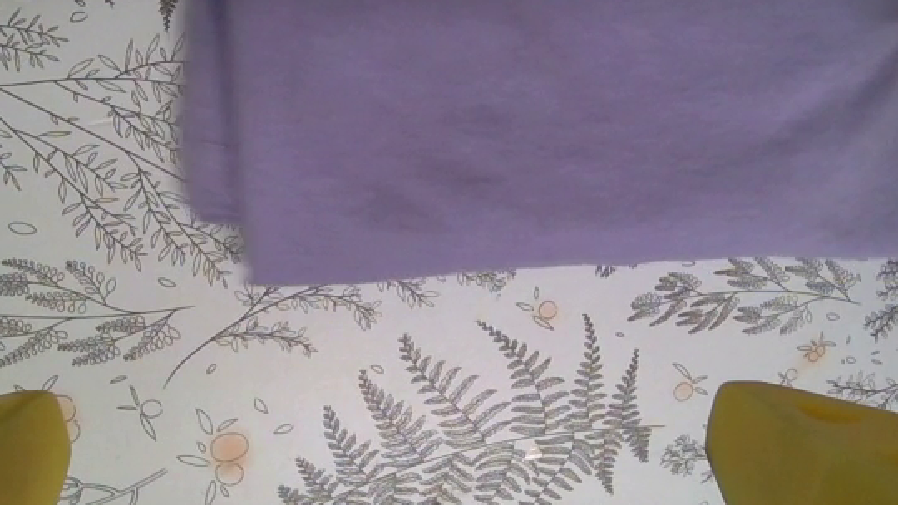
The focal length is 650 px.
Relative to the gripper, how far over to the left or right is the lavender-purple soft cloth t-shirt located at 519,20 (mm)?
In the left-right direction, the lavender-purple soft cloth t-shirt located at 519,20 is displaced from the claw by 48 mm to the right.
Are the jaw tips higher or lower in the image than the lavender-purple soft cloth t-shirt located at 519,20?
In the image, the jaw tips appear lower than the lavender-purple soft cloth t-shirt located at 519,20.
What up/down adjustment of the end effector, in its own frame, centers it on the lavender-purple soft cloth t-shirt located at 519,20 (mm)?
In the gripper's frame, the vertical correction needed to align with the lavender-purple soft cloth t-shirt located at 519,20 is 23 mm up.
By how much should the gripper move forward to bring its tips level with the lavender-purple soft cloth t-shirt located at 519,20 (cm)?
Along where the gripper points, the separation between its tips and the lavender-purple soft cloth t-shirt located at 519,20 is 16.0 cm.
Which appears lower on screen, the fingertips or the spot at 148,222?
In the 2D image, the fingertips appear lower than the spot at 148,222.
